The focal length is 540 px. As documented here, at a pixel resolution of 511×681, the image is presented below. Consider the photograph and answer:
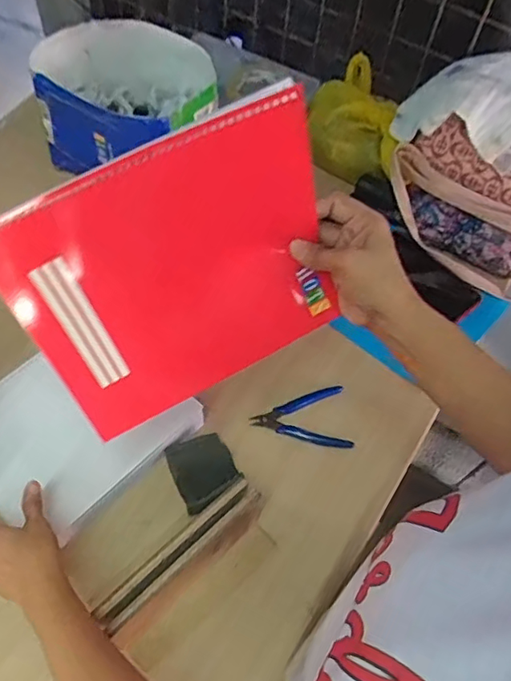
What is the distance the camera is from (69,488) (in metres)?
0.597

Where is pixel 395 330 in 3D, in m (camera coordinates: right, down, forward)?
(0.115, -0.003, 0.467)

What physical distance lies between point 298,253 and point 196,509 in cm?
28.6

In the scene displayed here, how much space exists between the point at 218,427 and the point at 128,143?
0.423 metres

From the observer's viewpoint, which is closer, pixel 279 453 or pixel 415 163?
pixel 279 453

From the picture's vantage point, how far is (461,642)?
0.697ft

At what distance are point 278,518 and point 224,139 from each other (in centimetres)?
41.2

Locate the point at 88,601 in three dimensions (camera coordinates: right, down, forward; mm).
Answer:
(-177, 278, 521)

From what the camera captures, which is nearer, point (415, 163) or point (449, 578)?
point (449, 578)

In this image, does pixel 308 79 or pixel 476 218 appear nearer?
pixel 476 218

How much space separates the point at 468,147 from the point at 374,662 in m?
0.786

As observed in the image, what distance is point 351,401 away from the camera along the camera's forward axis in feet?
2.367

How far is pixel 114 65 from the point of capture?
930 millimetres

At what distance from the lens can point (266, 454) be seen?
0.664 m

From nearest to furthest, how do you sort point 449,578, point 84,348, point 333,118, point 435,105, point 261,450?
point 449,578 → point 84,348 → point 261,450 → point 435,105 → point 333,118

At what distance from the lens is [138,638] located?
19.84 inches

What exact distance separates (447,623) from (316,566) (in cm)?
40.2

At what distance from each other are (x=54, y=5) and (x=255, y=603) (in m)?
1.116

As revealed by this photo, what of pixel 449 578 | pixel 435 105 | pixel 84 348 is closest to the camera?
pixel 449 578

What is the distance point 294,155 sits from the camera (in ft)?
1.412

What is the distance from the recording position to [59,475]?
598mm

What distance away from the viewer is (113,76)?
944 millimetres

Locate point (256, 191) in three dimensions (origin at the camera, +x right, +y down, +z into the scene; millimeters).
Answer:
(-1, -108, 446)
